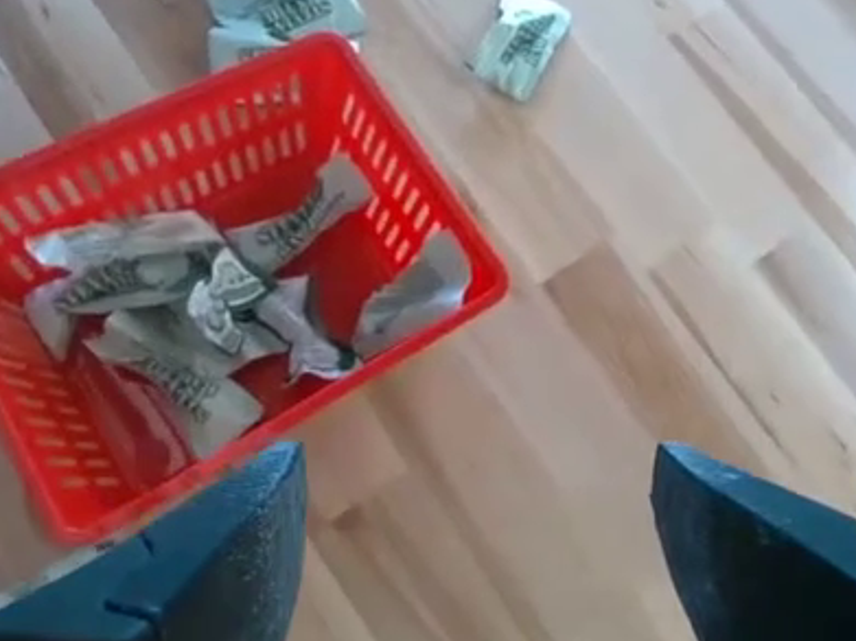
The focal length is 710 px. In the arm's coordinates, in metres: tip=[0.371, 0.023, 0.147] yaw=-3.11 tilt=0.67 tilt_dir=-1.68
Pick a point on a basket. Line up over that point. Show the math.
Basket: at (182, 281)
Going straight down, the gripper lands at: (401, 527)
Error right in the image ~ -0.081 m
Error up in the image ~ 0.084 m
Image right, in the arm's axes = (cos(yaw), sin(yaw)) = (cos(-3.11), sin(-3.11)) = (-1.000, -0.032)
Image up, in the arm's axes = (-sin(yaw), cos(yaw)) = (0.032, -1.000)
Move = error right * image right + error up * image up = -0.081 * (-1.000, -0.032) + 0.084 * (0.032, -1.000) = (0.084, -0.081) m
Target = tip + move = (0.371, 0.023) + (0.084, -0.081) = (0.455, -0.058) m
Length of the move = sqrt(0.084**2 + (-0.081)**2) = 0.117 m
Already lined up (within 0.02 m)? 0.117 >= 0.02, so no
